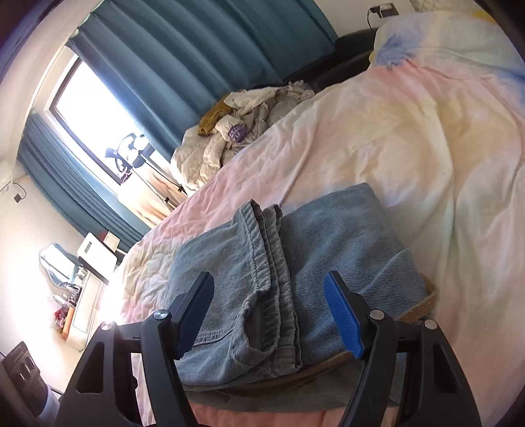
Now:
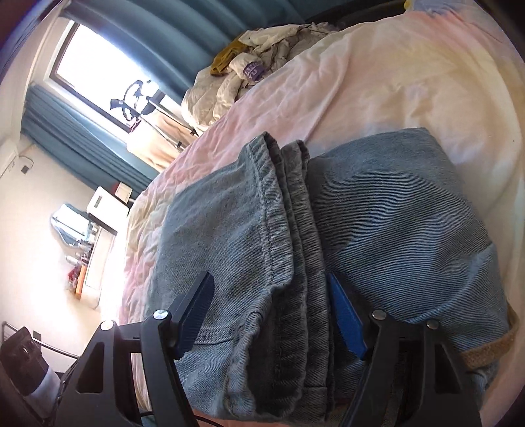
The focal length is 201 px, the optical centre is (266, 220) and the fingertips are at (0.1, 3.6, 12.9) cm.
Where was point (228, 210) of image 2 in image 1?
[227, 254]
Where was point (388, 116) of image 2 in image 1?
[342, 177]
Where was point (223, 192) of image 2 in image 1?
[223, 243]
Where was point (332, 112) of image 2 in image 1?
[301, 177]
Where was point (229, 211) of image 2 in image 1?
[228, 255]
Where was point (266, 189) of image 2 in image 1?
[253, 238]
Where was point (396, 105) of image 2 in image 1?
[349, 167]
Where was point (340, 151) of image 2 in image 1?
[303, 208]
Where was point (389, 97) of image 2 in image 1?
[345, 160]
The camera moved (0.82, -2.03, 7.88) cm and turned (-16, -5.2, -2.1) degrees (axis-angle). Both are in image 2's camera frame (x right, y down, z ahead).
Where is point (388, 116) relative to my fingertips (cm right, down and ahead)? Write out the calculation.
Same point in image 1: (342, 177)
Lens distortion: too large to triangulate
Depth by eye ~ 18.7 cm
Right of the camera ~ 14.8 cm
Down from the camera ~ -12.7 cm
From the fingertips = (right, down, depth) - fingertips = (14.8, -12.7, 18.7) - (0.1, 3.6, 12.9) = (14.7, -16.3, 5.8) cm
Between the fingers? no
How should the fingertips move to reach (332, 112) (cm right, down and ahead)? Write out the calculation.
Same point in image 1: (301, 177)
Lens distortion: too large to triangulate
Depth by eye ~ 24.0 cm
Right of the camera ~ 9.2 cm
Down from the camera ~ -15.0 cm
From the fingertips = (right, down, depth) - fingertips = (9.2, -15.0, 24.0) - (0.1, 3.6, 12.9) = (9.1, -18.6, 11.1) cm
Between the fingers? no
